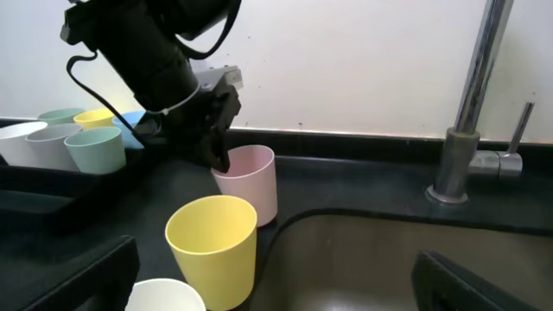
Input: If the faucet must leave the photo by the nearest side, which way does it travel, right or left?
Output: right
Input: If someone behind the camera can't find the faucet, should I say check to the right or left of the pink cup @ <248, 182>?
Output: right
